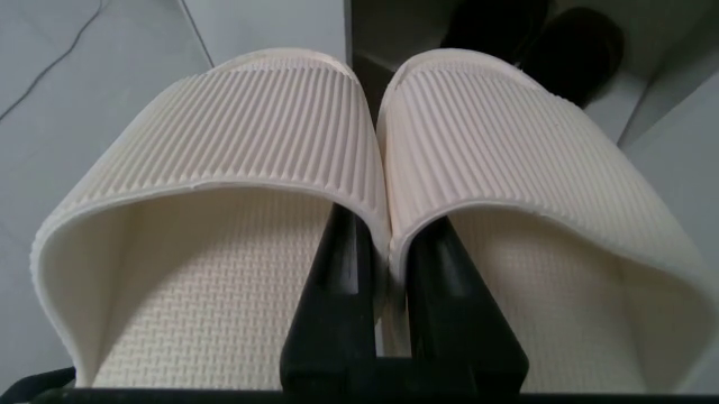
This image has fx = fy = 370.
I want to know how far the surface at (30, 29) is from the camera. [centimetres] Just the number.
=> 109.6
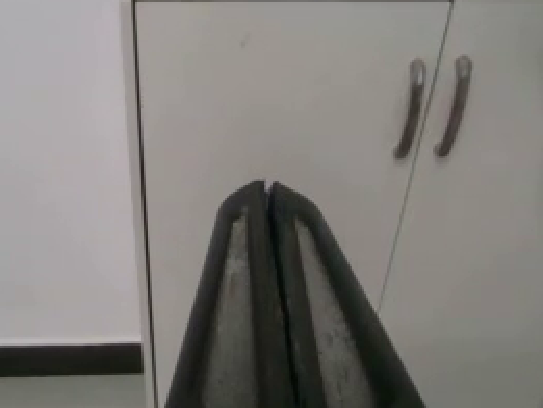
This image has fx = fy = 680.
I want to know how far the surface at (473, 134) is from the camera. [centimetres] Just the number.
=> 64.6
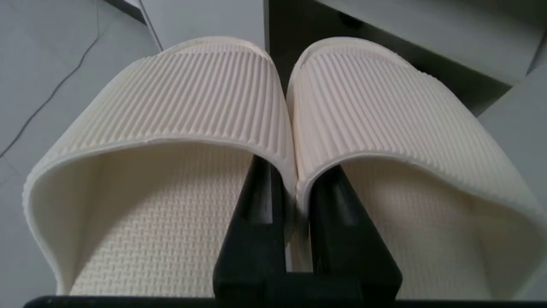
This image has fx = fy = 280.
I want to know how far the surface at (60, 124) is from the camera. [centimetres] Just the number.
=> 103.3
